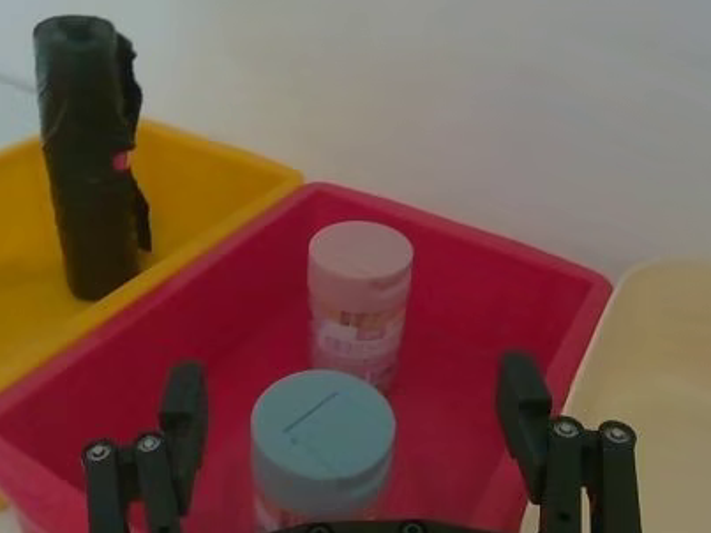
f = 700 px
### How much distance lies between the spot at pixel (x=186, y=262) and the spot at pixel (x=6, y=7), point to point (cm)? Leave out the unit.
45.9

### Quick one: depth of the spot at pixel (x=186, y=262) (cm)? Leave out the unit.
33.3

### Where along the depth axis is the spot at pixel (x=209, y=369), counting from the camera (cm)? Leave out the unit.
35.8

### Out of the spot at pixel (x=470, y=500) and the spot at pixel (x=461, y=149), which is closer in?
spot at pixel (x=470, y=500)

### From where this photo was taken, how far away is the spot at pixel (x=297, y=461) (cm)? Leave out the unit.
22.6

### closest to cam between the spot at pixel (x=6, y=7) and the spot at pixel (x=389, y=366)?
spot at pixel (x=389, y=366)

### What's the as-the-crow-flies distance from the spot at pixel (x=389, y=366) to the spot at pixel (x=297, y=461) (cm)? Leave out the unit.
13.1

